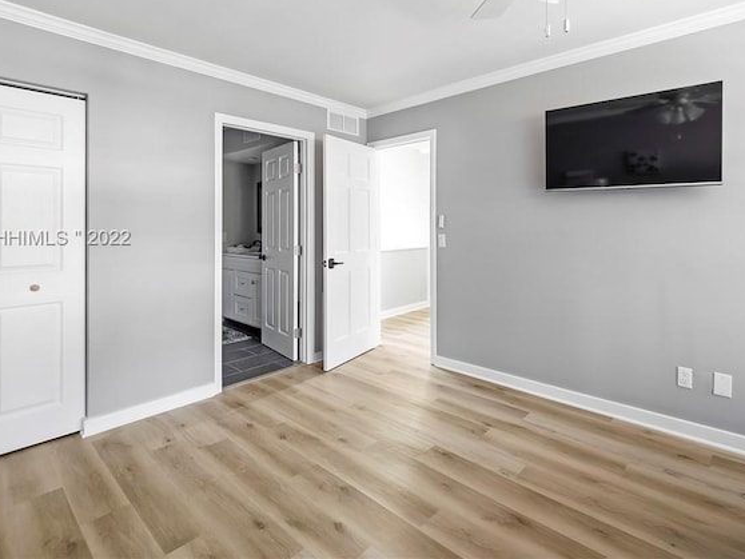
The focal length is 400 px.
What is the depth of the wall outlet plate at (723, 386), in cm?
239.8
